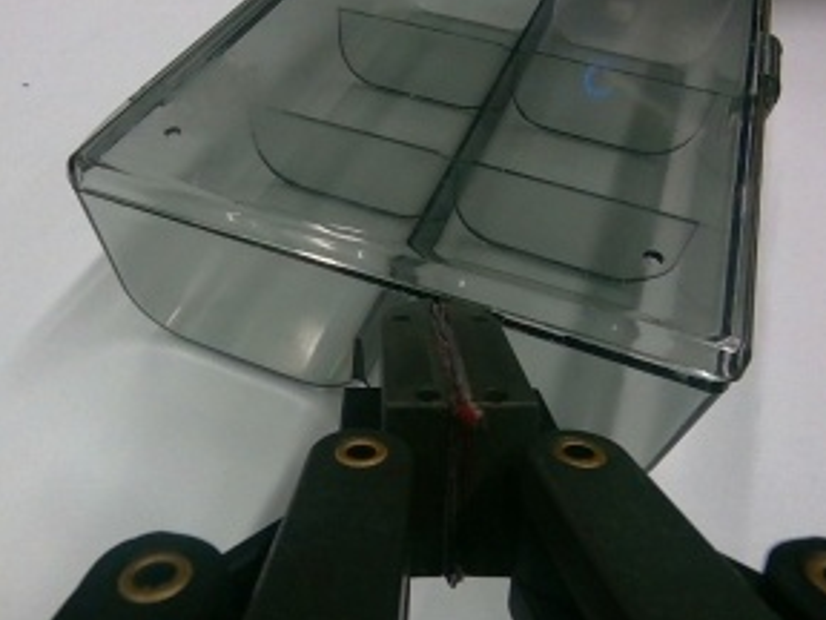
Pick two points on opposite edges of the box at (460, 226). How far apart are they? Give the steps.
Physical size ≈ 12.8 cm
Edges: (96, 226), (755, 226)
Apparent size = 755 - 96 = 659 px
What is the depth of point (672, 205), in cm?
18.2
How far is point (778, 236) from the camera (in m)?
0.18
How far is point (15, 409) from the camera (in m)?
0.14
